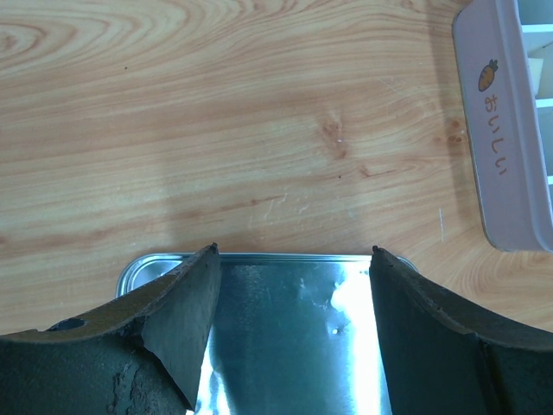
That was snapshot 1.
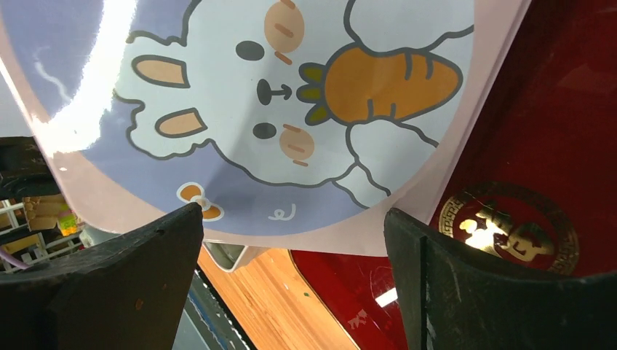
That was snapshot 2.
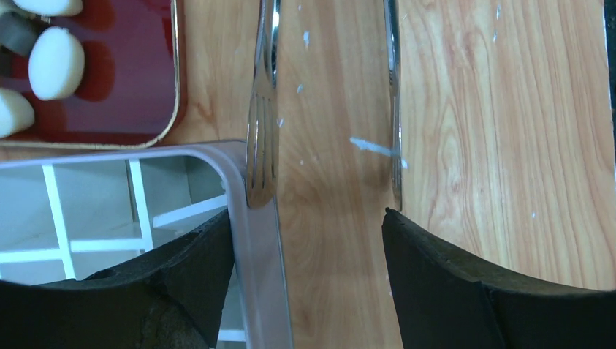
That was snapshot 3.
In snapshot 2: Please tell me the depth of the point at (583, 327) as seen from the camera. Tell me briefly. The depth is 3.2 centimetres.
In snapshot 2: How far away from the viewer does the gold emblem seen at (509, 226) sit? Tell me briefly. Around 13.9 centimetres.
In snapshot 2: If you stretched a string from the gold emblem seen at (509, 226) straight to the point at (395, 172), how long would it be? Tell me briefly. Straight line: 5.9 centimetres.
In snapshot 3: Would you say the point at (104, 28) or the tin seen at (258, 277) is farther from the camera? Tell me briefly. the point at (104, 28)
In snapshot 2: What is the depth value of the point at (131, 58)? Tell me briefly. The point at (131, 58) sits about 12.0 centimetres away.
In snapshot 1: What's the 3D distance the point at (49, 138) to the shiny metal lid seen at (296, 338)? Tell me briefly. Around 18.9 centimetres, point to point.
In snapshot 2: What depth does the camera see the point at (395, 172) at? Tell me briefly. Its depth is about 13.4 centimetres.
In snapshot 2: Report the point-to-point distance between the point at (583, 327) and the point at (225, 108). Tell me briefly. roughly 12.1 centimetres
